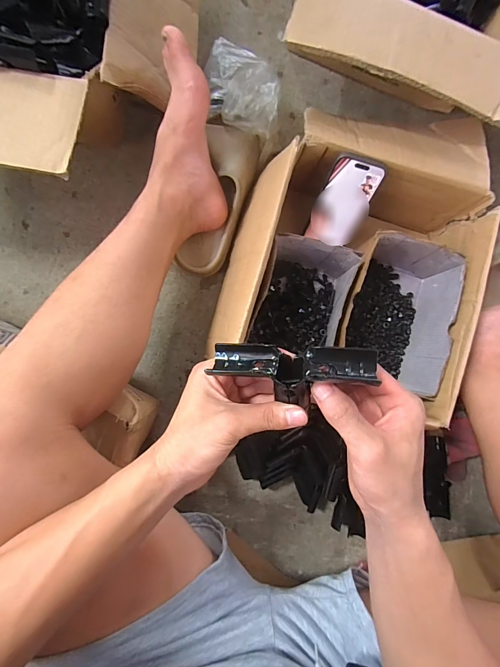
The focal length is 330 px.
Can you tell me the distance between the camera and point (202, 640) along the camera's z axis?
0.354 metres

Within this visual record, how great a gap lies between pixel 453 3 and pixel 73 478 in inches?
33.09

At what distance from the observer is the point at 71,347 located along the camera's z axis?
0.330 m

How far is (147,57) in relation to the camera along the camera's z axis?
43.6cm

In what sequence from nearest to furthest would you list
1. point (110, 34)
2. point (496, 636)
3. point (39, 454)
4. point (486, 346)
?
1. point (39, 454)
2. point (496, 636)
3. point (110, 34)
4. point (486, 346)

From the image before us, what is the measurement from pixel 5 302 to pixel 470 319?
0.658 metres

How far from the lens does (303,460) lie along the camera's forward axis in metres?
0.496

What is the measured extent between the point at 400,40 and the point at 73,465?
2.026 feet

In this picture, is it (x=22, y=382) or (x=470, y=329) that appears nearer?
(x=22, y=382)

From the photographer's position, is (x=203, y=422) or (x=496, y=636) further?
(x=496, y=636)

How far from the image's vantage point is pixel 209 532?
18.49 inches

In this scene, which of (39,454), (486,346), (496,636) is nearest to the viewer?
(39,454)

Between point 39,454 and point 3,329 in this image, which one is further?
point 3,329

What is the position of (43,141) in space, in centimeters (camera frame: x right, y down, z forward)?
(-22.3, -20.8, 36.0)

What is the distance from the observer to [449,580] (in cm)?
25.0

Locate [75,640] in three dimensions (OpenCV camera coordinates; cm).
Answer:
(-14.9, 26.1, 28.3)

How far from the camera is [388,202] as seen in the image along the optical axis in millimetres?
520

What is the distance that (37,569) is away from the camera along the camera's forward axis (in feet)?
0.792

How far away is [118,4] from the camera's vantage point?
40.5 centimetres

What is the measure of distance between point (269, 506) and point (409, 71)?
635mm

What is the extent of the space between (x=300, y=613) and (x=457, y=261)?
508 millimetres

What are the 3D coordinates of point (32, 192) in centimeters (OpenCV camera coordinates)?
(-33.1, -21.5, 50.7)

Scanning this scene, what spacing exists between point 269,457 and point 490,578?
1.246 feet
